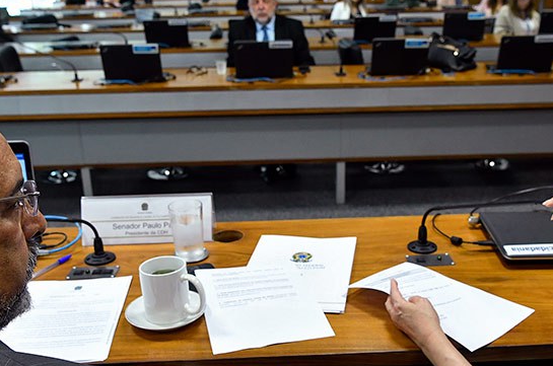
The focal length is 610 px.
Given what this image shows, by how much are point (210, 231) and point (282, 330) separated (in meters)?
0.43

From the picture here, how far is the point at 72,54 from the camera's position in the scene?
5039mm

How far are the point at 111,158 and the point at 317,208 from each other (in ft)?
3.92

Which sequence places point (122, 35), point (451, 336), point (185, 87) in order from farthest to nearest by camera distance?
1. point (122, 35)
2. point (185, 87)
3. point (451, 336)

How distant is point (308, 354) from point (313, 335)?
50mm

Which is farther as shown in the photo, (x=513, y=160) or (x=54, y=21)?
(x=54, y=21)

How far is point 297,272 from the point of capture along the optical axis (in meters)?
1.25

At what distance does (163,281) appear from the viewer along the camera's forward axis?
106 cm

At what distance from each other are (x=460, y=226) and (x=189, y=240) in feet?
2.13

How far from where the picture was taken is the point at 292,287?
1.19 m

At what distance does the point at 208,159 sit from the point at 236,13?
387cm

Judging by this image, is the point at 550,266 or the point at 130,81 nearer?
the point at 550,266

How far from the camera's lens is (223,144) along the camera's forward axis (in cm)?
348

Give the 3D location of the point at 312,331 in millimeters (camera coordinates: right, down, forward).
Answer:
(62, 258, 1048)

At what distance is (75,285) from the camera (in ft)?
4.08

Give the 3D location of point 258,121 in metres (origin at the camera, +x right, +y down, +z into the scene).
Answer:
(-0.10, -0.35, 3.42)

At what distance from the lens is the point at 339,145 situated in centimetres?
345

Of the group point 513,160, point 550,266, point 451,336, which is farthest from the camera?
point 513,160

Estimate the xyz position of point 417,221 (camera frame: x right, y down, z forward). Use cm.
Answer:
(35, 10, 149)

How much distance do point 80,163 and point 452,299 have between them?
9.17 ft

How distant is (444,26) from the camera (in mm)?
4933

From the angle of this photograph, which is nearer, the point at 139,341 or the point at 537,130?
the point at 139,341

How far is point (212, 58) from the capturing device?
4.93 meters
